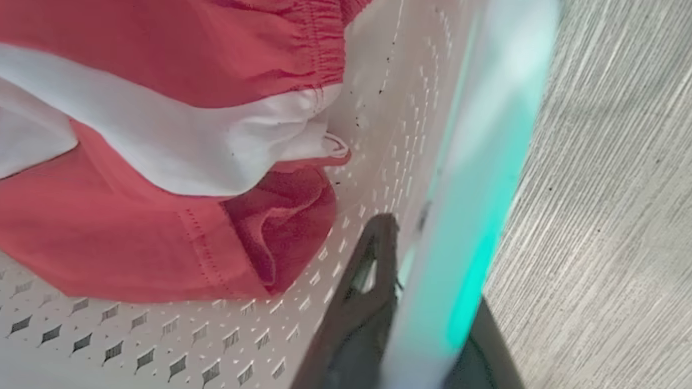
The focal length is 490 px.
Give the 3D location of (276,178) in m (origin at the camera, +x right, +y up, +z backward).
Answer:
(-0.027, 0.006, -0.193)

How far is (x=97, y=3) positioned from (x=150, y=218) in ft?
0.242

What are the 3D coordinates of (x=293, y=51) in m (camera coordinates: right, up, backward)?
(-0.018, 0.047, -0.160)

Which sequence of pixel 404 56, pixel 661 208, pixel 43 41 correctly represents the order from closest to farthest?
pixel 43 41 < pixel 404 56 < pixel 661 208

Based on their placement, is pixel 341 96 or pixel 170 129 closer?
pixel 170 129

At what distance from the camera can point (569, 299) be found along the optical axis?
0.254m

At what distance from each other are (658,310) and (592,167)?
0.089m

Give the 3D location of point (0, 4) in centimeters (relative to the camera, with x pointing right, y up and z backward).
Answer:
(-9.5, 5.2, -13.8)

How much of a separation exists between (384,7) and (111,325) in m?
0.151

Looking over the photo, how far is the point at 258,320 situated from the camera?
19.0cm

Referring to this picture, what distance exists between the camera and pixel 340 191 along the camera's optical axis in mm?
205

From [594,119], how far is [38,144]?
0.728 ft

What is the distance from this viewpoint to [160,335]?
7.35 inches

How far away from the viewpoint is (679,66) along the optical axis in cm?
18.5

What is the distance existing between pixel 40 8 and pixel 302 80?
0.076 metres

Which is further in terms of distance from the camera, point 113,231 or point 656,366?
point 656,366

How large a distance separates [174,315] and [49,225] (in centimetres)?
5.5

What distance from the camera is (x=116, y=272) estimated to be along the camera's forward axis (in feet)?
0.610

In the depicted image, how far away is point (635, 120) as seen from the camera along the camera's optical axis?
0.660ft

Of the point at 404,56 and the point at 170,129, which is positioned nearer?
the point at 170,129

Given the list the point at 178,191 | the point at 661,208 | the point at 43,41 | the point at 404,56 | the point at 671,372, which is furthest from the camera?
the point at 671,372

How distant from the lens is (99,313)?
0.624ft

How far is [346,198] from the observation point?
0.206 metres
